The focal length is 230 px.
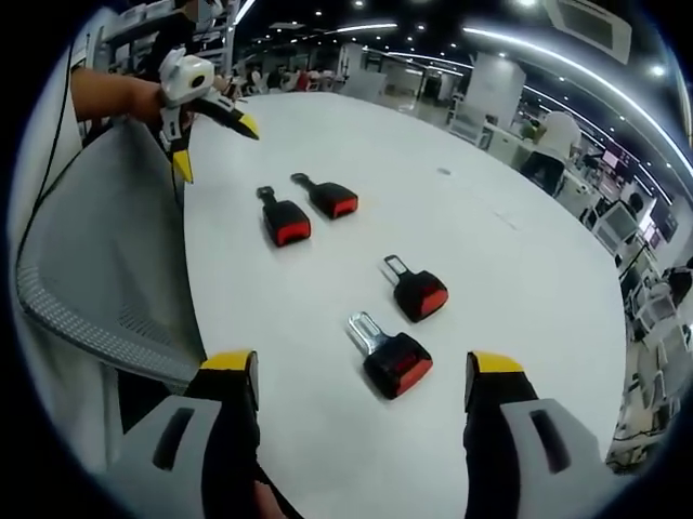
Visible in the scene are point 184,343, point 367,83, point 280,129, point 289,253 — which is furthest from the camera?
point 367,83

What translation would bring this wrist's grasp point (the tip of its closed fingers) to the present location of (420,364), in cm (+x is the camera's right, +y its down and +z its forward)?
(5.8, 3.5, 6.3)

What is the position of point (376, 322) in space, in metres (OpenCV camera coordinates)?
(0.026, 0.070, 0.245)

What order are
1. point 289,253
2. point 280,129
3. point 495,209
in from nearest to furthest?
1. point 289,253
2. point 495,209
3. point 280,129

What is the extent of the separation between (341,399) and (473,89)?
533.8cm

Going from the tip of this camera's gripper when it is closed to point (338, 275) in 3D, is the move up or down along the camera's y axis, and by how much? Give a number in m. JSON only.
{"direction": "up", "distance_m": 0.042}

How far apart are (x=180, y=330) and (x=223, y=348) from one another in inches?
2.48

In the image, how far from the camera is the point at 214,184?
39.2 cm

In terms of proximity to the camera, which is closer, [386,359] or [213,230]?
[386,359]

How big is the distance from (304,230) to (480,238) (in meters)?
0.340

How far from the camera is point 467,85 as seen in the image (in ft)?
10.971

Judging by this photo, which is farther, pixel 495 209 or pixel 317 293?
pixel 495 209

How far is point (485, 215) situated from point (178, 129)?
644 millimetres

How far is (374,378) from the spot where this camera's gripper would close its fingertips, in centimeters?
8.5

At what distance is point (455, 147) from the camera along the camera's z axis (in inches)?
35.40

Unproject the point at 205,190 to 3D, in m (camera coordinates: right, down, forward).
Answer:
(-0.292, -0.135, 0.374)

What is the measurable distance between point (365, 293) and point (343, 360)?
0.293ft

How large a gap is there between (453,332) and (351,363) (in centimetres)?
13.0

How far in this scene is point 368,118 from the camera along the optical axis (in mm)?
923

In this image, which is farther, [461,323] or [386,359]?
[461,323]

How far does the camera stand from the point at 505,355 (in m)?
0.231

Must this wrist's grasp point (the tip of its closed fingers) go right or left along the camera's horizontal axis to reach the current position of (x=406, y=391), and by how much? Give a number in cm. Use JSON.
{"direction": "right", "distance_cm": 4.9}

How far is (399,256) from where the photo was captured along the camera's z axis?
0.330 metres

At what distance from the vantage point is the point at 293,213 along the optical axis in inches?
11.95

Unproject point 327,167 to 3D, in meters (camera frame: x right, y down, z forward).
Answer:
(-0.057, -0.209, 0.492)

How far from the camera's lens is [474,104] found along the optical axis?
132.17 inches

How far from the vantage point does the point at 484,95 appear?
318.4 cm
